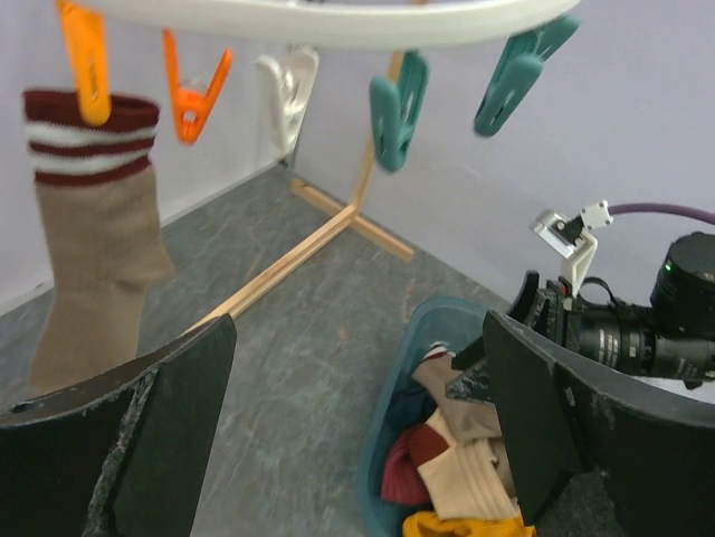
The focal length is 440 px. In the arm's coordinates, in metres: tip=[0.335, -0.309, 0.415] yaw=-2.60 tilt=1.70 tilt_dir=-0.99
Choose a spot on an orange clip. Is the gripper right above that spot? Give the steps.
Orange clip: pixel (192, 105)
Spot straight below the gripper: below the image
Error right in the image ~ -0.096 m
Error up in the image ~ 0.142 m
Image right, in the arm's axes = (cos(yaw), sin(yaw)) = (cos(-2.60), sin(-2.60)) = (-0.857, -0.516)
Image up, in the arm's axes = (-sin(yaw), cos(yaw)) = (0.516, -0.857)
Move = error right * image right + error up * image up = -0.096 * (-0.857, -0.516) + 0.142 * (0.516, -0.857) = (0.156, -0.072) m
Target = tip + move = (0.335, -0.309) + (0.156, -0.072) = (0.491, -0.381) m
Length of the move = sqrt(0.156**2 + (-0.072)**2) = 0.172 m
Lined up (within 0.02 m)? 0.172 >= 0.02, so no
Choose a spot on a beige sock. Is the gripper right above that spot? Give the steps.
Beige sock: pixel (95, 181)
Spot straight below the gripper: below the image
Error right in the image ~ -0.159 m
Error up in the image ~ 0.145 m
Image right, in the arm's axes = (cos(yaw), sin(yaw)) = (cos(-2.60), sin(-2.60)) = (-0.857, -0.516)
Image up, in the arm's axes = (-sin(yaw), cos(yaw)) = (0.516, -0.857)
Move = error right * image right + error up * image up = -0.159 * (-0.857, -0.516) + 0.145 * (0.516, -0.857) = (0.211, -0.042) m
Target = tip + move = (0.335, -0.309) + (0.211, -0.042) = (0.546, -0.351) m
Length of the move = sqrt(0.211**2 + (-0.042)**2) = 0.215 m
Lined up (within 0.02 m)? 0.215 >= 0.02, so no
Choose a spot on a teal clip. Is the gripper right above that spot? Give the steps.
Teal clip: pixel (520, 66)
Spot straight below the gripper: below the image
Error right in the image ~ 0.065 m
Error up in the image ~ 0.128 m
Image right, in the arm's axes = (cos(yaw), sin(yaw)) = (cos(-2.60), sin(-2.60)) = (-0.857, -0.516)
Image up, in the arm's axes = (-sin(yaw), cos(yaw)) = (0.516, -0.857)
Move = error right * image right + error up * image up = 0.065 * (-0.857, -0.516) + 0.128 * (0.516, -0.857) = (0.010, -0.143) m
Target = tip + move = (0.335, -0.309) + (0.010, -0.143) = (0.345, -0.452) m
Length of the move = sqrt(0.010**2 + (-0.143)**2) = 0.143 m
Lined up (within 0.02 m)? 0.143 >= 0.02, so no
